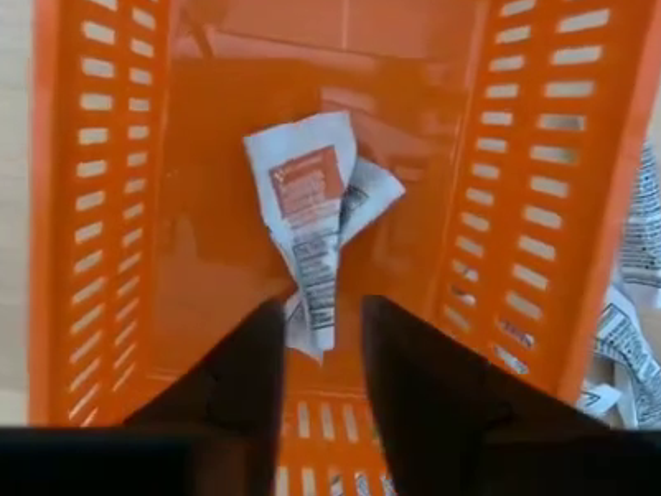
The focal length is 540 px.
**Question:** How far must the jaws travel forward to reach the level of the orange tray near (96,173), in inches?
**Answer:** 0.6 in

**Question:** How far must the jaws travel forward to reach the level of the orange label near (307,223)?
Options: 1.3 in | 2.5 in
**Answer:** 1.3 in

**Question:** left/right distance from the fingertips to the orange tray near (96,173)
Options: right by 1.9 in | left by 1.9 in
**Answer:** left by 1.9 in

